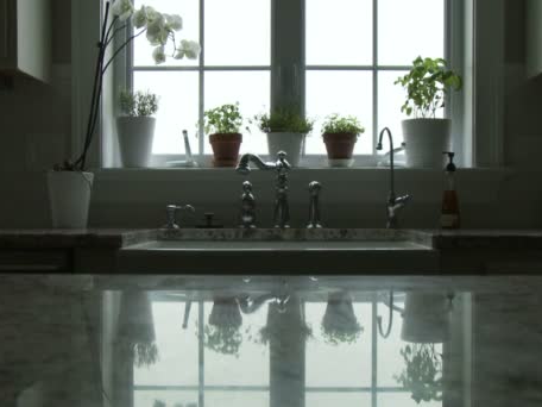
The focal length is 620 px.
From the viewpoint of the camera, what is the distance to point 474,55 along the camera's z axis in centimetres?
233

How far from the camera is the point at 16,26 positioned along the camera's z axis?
6.76ft

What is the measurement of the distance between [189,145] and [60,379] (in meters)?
2.23

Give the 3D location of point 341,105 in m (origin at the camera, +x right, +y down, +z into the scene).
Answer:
(0.29, -0.40, 2.53)

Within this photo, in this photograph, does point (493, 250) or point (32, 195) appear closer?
point (493, 250)

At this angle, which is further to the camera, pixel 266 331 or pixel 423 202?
pixel 423 202

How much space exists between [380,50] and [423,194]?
2.08 ft

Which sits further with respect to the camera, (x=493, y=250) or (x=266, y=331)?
(x=493, y=250)

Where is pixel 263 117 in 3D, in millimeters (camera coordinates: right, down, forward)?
(-30, -337, 2430)

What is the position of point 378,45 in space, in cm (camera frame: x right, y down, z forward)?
(44, -64, 251)

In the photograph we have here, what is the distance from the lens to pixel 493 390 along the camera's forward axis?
0.28 m

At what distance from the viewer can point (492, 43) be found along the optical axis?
2.31m

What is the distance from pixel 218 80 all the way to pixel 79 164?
2.15 feet

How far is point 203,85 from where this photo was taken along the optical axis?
255 centimetres

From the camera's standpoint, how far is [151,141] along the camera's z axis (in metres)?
2.42

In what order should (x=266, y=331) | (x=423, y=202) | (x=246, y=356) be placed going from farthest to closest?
(x=423, y=202) > (x=266, y=331) > (x=246, y=356)

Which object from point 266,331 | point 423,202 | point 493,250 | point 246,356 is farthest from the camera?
point 423,202

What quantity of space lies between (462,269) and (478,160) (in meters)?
0.76

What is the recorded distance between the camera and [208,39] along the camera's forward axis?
2.55 metres

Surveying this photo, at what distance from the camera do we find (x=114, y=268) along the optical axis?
1.71 metres

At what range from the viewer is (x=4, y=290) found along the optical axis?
62 cm

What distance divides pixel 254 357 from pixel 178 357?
0.14 feet

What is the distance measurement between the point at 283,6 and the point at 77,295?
2.09 metres
